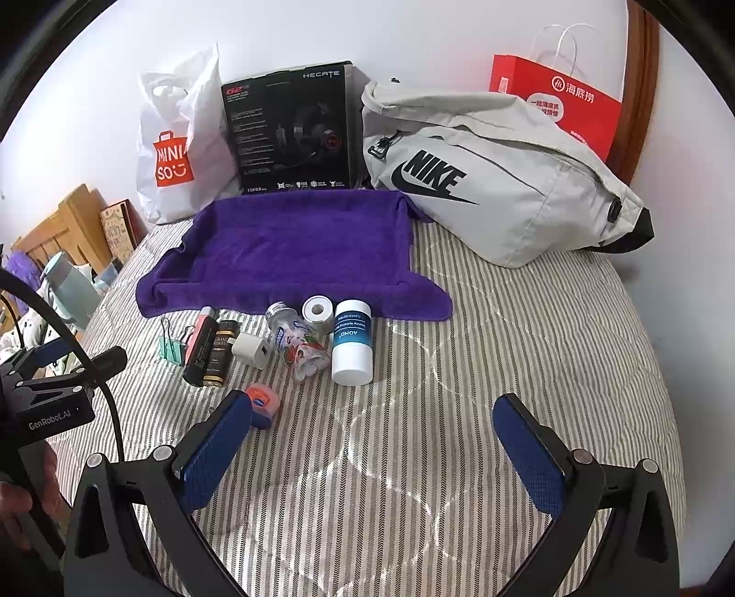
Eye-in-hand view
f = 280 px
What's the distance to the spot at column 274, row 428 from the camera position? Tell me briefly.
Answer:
About 22.4 cm from the camera.
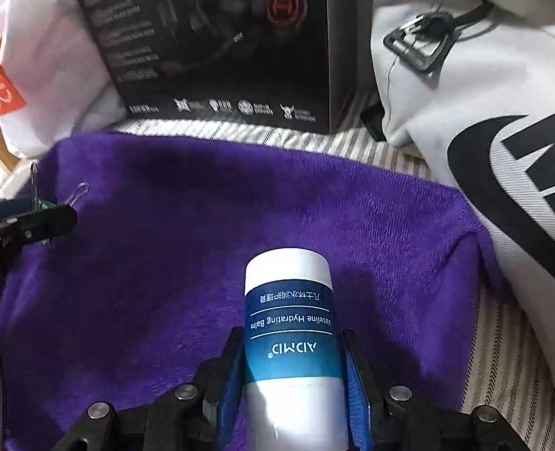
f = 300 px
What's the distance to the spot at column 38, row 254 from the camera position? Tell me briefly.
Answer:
About 18.2 cm from the camera.
